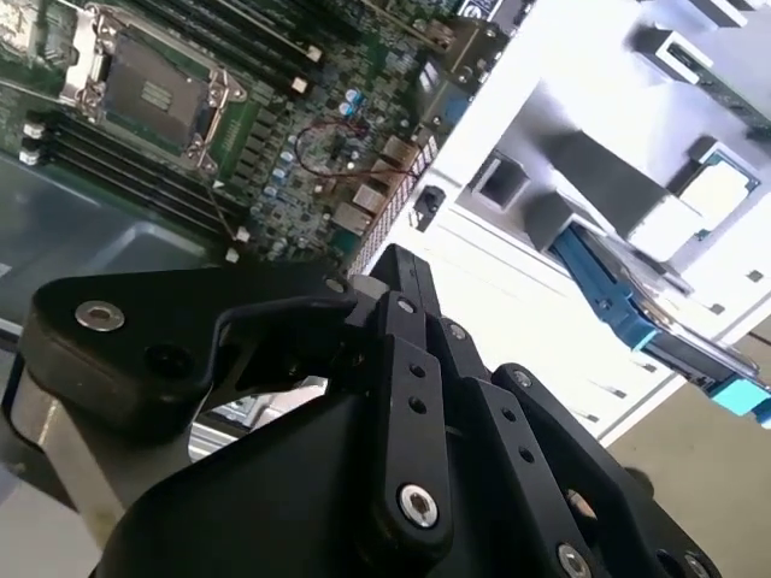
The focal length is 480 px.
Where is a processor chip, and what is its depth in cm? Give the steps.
Location: (157, 99)
Edges: (136, 130), (167, 60)
Size in pixels = sqrt((167 - 136)^2 + (130 - 60)^2) = 77 px
Real size: about 5.2 cm
Distance = focal length * real size / size in pixels = 480 * 5.2 / 77 = 32.4 cm
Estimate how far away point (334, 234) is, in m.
0.361
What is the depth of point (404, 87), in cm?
30.8
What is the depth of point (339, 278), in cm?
11.6
